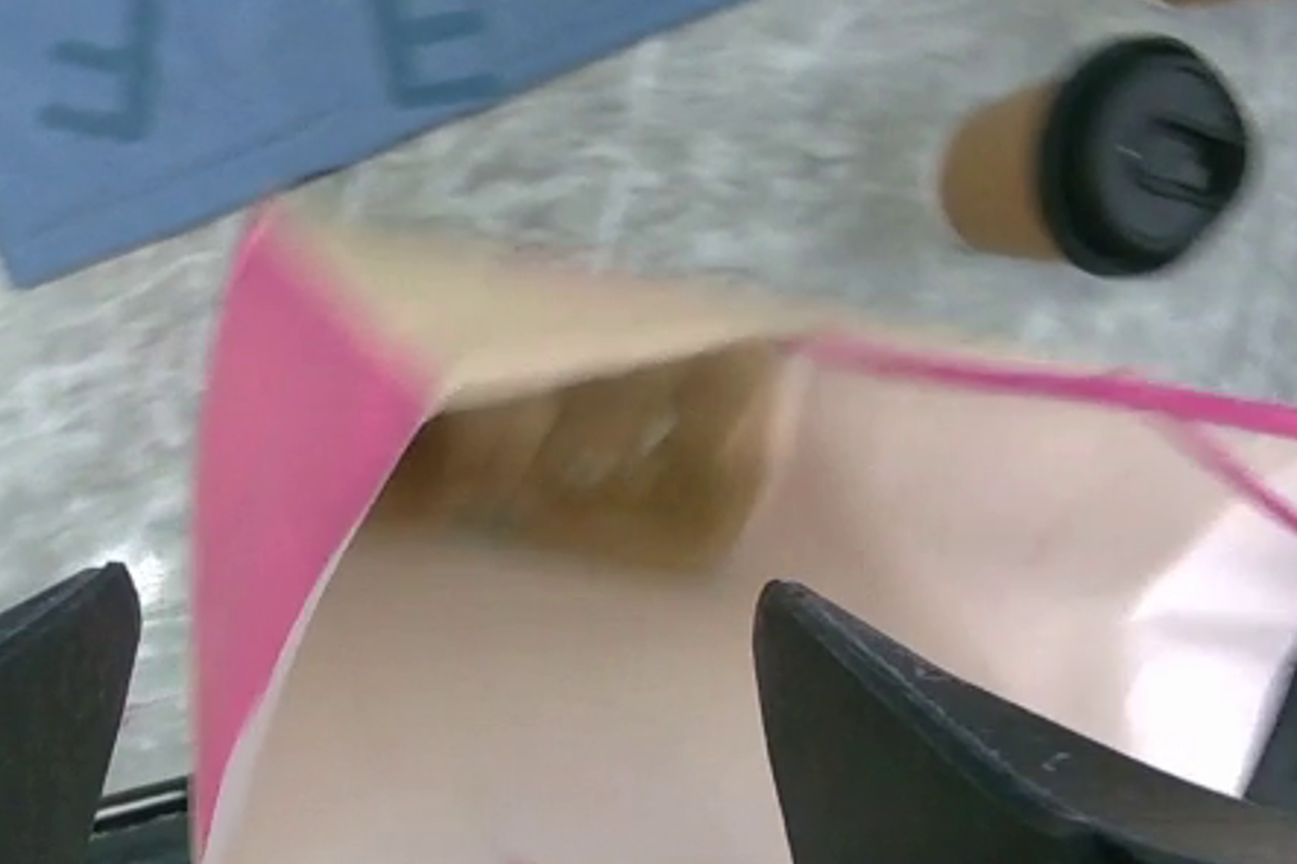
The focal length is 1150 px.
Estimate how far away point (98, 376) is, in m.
0.428
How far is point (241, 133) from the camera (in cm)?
42.3
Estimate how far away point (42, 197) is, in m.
0.406
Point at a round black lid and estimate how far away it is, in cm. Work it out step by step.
Pixel: (1146, 150)
Endpoints: (1055, 236), (1216, 74)
Size in the image = √((1216 - 1055)² + (236 - 74)²) = 228 px
True size ≈ 8.2 cm
Distance from the camera = focal length × true size / size in the image = 1150 × 8.2 / 228 = 41.4 cm
